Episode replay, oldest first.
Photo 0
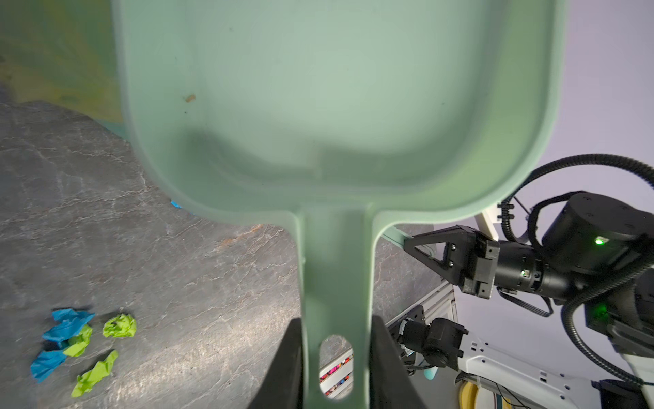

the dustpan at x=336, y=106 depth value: 8.8 cm.
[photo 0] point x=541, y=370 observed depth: 40.3 cm.
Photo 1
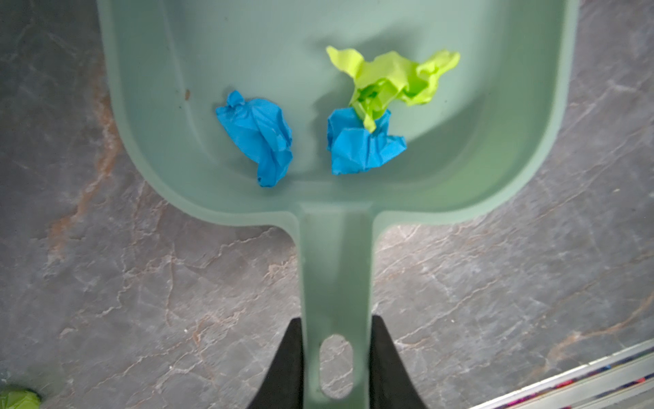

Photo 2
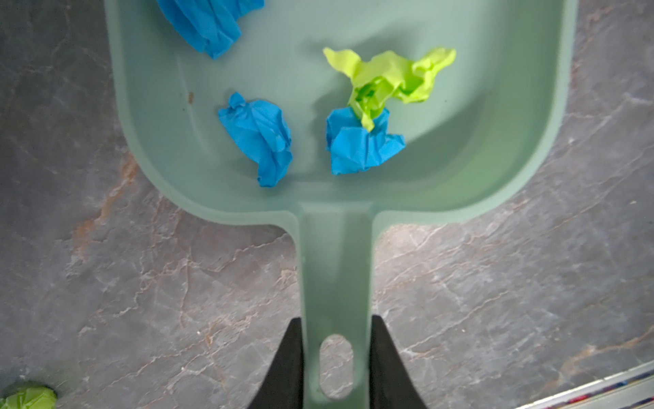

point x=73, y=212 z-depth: 11.8 cm.
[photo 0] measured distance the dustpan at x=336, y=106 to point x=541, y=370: 57.6 cm.
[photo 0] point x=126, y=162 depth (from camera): 28.4 cm.
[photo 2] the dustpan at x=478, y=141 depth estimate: 9.5 cm.
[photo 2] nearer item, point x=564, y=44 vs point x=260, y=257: Point x=564, y=44.
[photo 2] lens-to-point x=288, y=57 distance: 9.6 cm.
